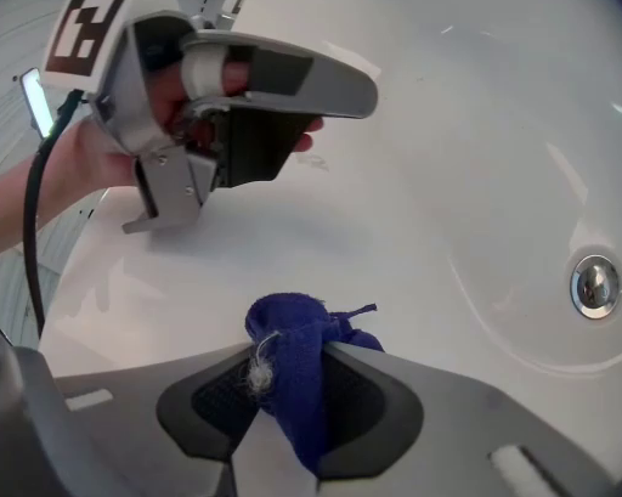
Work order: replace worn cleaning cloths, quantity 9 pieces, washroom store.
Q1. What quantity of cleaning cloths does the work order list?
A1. 9 pieces

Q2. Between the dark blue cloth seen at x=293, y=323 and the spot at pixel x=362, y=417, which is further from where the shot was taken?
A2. the dark blue cloth seen at x=293, y=323

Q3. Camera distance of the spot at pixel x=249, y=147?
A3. approx. 112 mm

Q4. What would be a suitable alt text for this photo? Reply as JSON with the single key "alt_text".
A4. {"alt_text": "A gripper holds a dark blue cloth over a glossy white basin with a round metal drain, while a hand holds a second gripper nearby."}

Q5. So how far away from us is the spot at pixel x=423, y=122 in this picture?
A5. approx. 352 mm

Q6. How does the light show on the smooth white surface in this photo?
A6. It shows as pale, glossy reflections on the white surface.

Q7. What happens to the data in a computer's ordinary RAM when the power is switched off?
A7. The data is lost, because ordinary RAM only holds it while powered.

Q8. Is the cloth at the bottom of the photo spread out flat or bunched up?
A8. It is bunched up between the jaws of the gripper.

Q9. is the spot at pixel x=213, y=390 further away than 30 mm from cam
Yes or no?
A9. yes

